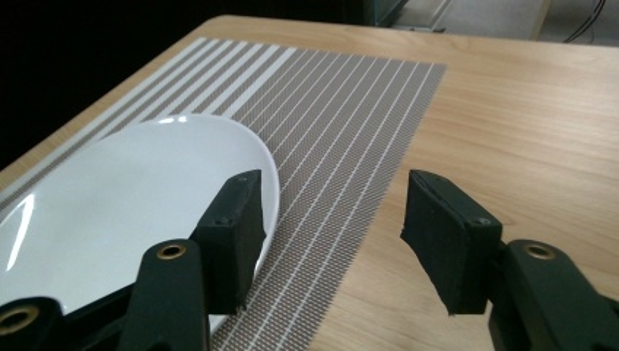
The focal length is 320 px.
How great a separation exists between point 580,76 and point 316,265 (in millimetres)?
234

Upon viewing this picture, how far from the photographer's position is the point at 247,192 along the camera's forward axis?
84 millimetres

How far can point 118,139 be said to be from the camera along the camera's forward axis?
0.858 ft

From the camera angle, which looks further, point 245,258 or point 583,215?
point 583,215

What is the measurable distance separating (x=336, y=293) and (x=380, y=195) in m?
0.066

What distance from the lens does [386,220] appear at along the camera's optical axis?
186 millimetres

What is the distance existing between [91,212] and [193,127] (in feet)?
0.319

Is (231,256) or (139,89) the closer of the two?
(231,256)

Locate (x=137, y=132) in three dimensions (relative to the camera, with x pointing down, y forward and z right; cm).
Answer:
(-3.5, 26.2, -14.2)

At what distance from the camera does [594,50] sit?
0.244m

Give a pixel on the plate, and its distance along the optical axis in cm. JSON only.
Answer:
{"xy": [132, 198], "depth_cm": 23.9}

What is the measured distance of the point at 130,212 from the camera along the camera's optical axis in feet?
0.751

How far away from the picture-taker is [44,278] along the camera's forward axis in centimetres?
20.2

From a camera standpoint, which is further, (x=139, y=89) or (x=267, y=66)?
(x=139, y=89)

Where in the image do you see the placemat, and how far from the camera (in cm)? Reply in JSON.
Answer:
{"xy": [343, 108], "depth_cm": 25.8}

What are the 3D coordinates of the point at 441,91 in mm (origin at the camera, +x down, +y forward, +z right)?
(-66, 248, 104)

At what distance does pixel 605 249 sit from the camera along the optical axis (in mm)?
152

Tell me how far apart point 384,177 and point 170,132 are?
0.573 feet

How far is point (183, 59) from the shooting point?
1.218 ft
